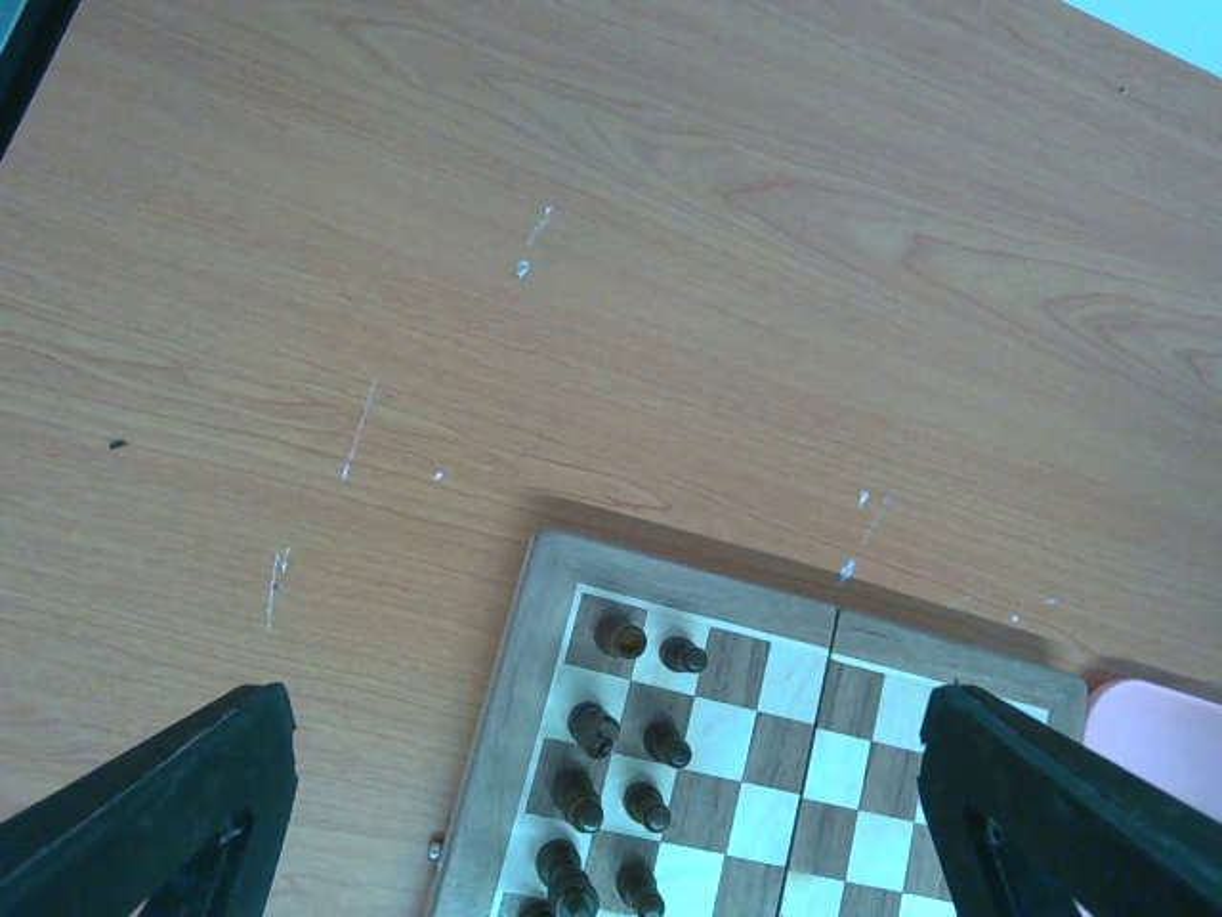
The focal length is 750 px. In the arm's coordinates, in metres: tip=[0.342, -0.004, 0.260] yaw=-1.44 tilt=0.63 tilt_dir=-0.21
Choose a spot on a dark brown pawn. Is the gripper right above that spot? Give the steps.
Dark brown pawn: pixel (642, 801)
Going straight down, the gripper lands at: (479, 625)
Error right in the picture ≈ 0.064 m
Error up in the picture ≈ -0.068 m
Picture right, in the arm's axes = (cos(yaw), sin(yaw)) = (cos(-1.44), sin(-1.44)) = (0.130, -0.991)
Picture up, in the arm's axes = (-sin(yaw), cos(yaw)) = (0.991, 0.130)
Move = error right × picture right + error up × picture up = 0.064 × (0.130, -0.991) + (-0.068) × (0.991, 0.130) = (-0.059, -0.072) m
New position = tip + move = (0.342, -0.004) + (-0.059, -0.072) = (0.283, -0.076) m
Length of the move = √((-0.059)² + (-0.072)²) = 0.093 m
Lined up (within 0.02 m)? 0.093 ≥ 0.02, so no
